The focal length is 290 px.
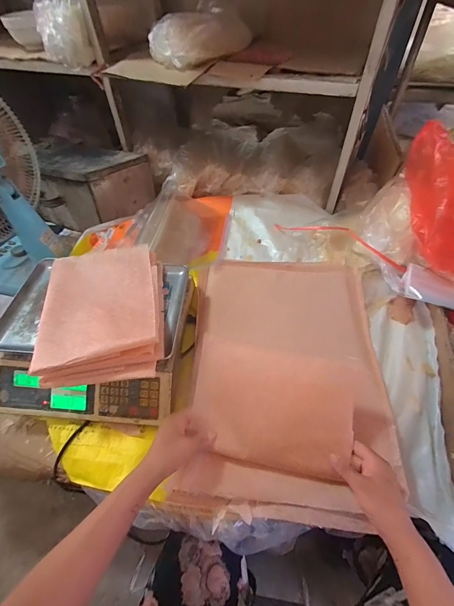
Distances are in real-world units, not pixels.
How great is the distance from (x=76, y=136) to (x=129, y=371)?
54.21 inches

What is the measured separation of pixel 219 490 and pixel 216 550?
123mm

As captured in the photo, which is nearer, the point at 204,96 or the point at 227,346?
the point at 227,346

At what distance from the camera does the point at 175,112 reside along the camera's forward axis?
1.284 m

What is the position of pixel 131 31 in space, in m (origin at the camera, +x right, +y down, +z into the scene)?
(-0.303, -0.859, 0.903)

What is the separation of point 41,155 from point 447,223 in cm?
125.4

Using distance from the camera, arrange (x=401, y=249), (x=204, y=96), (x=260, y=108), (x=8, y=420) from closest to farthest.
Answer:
1. (x=8, y=420)
2. (x=401, y=249)
3. (x=204, y=96)
4. (x=260, y=108)

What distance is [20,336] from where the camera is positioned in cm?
53.1

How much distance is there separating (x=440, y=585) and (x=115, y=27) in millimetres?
1361

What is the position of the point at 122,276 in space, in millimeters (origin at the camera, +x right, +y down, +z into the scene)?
(-208, -52, 569)

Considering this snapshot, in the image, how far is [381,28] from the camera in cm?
59.2

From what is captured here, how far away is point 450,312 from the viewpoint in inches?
24.08

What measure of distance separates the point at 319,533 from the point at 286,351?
729 mm

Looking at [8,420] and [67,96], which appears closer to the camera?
[8,420]

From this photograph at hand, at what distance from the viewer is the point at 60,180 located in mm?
899

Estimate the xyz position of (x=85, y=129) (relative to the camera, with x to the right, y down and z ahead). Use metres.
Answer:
(-0.667, -0.820, 1.346)

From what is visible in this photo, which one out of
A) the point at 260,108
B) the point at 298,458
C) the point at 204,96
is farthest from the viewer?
the point at 260,108

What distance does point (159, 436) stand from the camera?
42.8 centimetres

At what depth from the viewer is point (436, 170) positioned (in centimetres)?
65.7

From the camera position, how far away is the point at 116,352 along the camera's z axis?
1.508 feet

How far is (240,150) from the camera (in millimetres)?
1058

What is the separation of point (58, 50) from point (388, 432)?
1232mm
